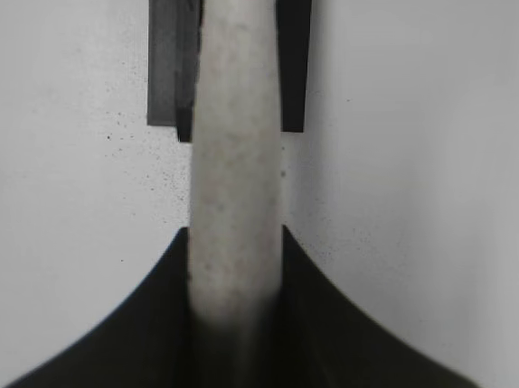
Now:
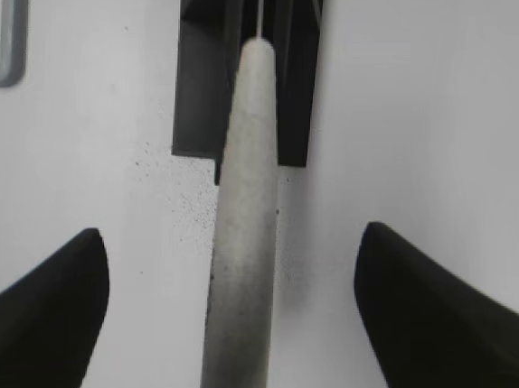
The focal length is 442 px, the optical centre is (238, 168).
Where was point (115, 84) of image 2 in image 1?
[78, 46]
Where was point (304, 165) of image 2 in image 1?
[301, 130]
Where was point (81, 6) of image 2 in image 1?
out of view
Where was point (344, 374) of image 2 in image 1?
hidden
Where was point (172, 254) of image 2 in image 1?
[154, 239]
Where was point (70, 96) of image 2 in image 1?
[29, 62]
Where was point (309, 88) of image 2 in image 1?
[302, 41]
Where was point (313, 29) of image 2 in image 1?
out of view
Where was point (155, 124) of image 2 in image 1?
[127, 91]
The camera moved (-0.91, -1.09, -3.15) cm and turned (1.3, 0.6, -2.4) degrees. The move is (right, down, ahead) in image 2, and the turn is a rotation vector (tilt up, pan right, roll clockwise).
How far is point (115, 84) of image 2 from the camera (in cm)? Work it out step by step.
In image 1: (78, 46)
Lens distortion: small
Without the rotation = (78, 46) rotated by (-1.3, -0.6, 2.4) degrees = (79, 50)
Parallax in x = 79 − 115 = -36 px
Pixels from centre = 79 − 238 = -159 px
Depth = (focal length × move right − pixels from centre × move ahead) / parallax = (442 × (-0.91) − (-159) × (-3.15)) / (-36) = (-402.22 − 500.85) / (-36) = -903.07 / (-36) = 25.1 cm
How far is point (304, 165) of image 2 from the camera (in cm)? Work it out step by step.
In image 1: (301, 130)
Lens distortion: small
Without the rotation = (301, 130) rotated by (-1.3, -0.6, 2.4) degrees = (298, 143)
Parallax in y = 143 − 165 = -22 px
Pixels from centre = 143 − 168 = -25 px
Depth = (focal length × move down − pixels from centre × move ahead) / parallax = (442 × (-1.09) − (-25) × (-3.15)) / (-22) = (-481.78 − 78.75) / (-22) = -560.53 / (-22) = 25.5 cm
